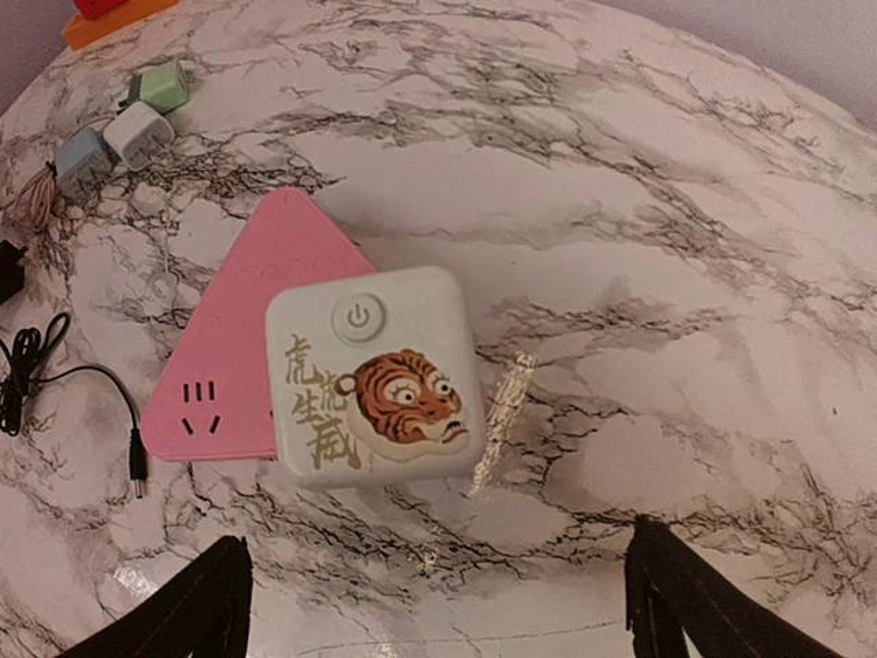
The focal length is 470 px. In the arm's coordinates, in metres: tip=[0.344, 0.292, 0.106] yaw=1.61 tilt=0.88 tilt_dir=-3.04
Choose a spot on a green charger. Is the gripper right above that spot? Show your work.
Green charger: at (162, 85)
Spot straight below the gripper: (447, 547)
Gap right in the picture ≈ -0.206 m
Gap up in the picture ≈ 0.296 m
Picture right, in the arm's axes = (cos(yaw), sin(yaw)) = (cos(1.61), sin(1.61)) = (-0.039, 0.999)
Picture up, in the arm's axes = (-sin(yaw), cos(yaw)) = (-0.999, -0.039)
Move = gap right × picture right + gap up × picture up = -0.206 × (-0.039, 0.999) + 0.296 × (-0.999, -0.039) = (-0.288, -0.217) m
New position = tip + move = (0.344, 0.292) + (-0.288, -0.217) = (0.056, 0.075) m
Distance to move = √((-0.288)² + (-0.217)²) = 0.361 m
Lined up (within 0.02 m)? 0.361 ≥ 0.02, so no
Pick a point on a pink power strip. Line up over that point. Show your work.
Pink power strip: at (208, 410)
Spot straight below the gripper: (447, 547)
Gap right in the picture ≈ -0.096 m
Gap up in the picture ≈ 0.052 m
Picture right, in the arm's axes = (cos(yaw), sin(yaw)) = (cos(1.61), sin(1.61)) = (-0.039, 0.999)
Picture up, in the arm's axes = (-sin(yaw), cos(yaw)) = (-0.999, -0.039)
Move = gap right × picture right + gap up × picture up = -0.096 × (-0.039, 0.999) + 0.052 × (-0.999, -0.039) = (-0.048, -0.098) m
New position = tip + move = (0.344, 0.292) + (-0.048, -0.098) = (0.296, 0.194) m
Distance to move = √((-0.048)² + (-0.098)²) = 0.109 m
Lined up already (within 0.02 m)? 0.109 ≥ 0.02, so no
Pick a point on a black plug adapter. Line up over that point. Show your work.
Black plug adapter: at (17, 274)
Spot straight below the gripper: (447, 547)
Gap right in the picture ≈ -0.308 m
Gap up in the picture ≈ 0.151 m
Picture right, in the arm's axes = (cos(yaw), sin(yaw)) = (cos(1.61), sin(1.61)) = (-0.039, 0.999)
Picture up, in the arm's axes = (-sin(yaw), cos(yaw)) = (-0.999, -0.039)
Move = gap right × picture right + gap up × picture up = -0.308 × (-0.039, 0.999) + 0.151 × (-0.999, -0.039) = (-0.139, -0.314) m
New position = tip + move = (0.344, 0.292) + (-0.139, -0.314) = (0.205, -0.022) m
Distance to move = √((-0.139)² + (-0.314)²) = 0.343 m
Lined up already (within 0.02 m)? 0.343 ≥ 0.02, so no
